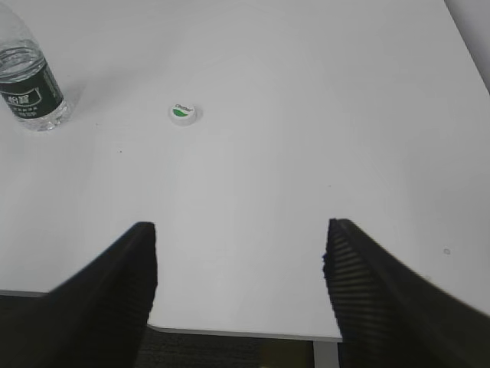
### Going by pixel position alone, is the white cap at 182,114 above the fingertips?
Yes.

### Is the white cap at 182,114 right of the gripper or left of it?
The answer is left.

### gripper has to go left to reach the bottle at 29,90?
Yes.

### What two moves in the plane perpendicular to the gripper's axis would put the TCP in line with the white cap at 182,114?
The gripper should go 7.1 cm to the left and 6.2 cm down.

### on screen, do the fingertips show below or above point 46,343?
The fingertips appear above point 46,343 in the photo.

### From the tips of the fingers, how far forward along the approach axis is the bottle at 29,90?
31.3 cm or so.

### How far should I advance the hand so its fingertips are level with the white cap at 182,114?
That'd be 37.2 cm.

